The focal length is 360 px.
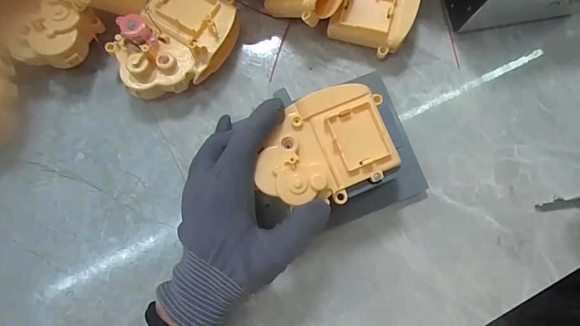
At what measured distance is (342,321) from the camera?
0.283 metres

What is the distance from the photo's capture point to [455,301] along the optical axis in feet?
0.942

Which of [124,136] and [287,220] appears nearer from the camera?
[287,220]

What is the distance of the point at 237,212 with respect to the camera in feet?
0.751

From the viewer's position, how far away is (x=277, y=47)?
318 mm

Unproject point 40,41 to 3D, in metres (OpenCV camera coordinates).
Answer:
(-0.181, -0.089, 0.274)

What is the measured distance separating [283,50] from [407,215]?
17.7 cm

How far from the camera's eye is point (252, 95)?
0.310 meters

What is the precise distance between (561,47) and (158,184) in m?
0.380

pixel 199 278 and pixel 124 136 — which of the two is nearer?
pixel 199 278

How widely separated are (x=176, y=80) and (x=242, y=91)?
2.15 inches

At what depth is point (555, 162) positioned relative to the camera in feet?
1.015

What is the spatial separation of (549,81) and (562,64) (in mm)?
22

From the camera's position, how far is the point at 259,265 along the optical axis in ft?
0.733

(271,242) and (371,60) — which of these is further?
(371,60)

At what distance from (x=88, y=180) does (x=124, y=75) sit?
0.088 meters

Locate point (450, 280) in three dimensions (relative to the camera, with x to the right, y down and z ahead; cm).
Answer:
(13.1, 9.6, 28.9)

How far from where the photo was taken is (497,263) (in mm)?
294

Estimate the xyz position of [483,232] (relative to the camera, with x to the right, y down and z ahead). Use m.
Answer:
(0.163, 0.058, 0.297)

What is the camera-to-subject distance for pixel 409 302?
0.937ft

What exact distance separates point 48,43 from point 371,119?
0.240m
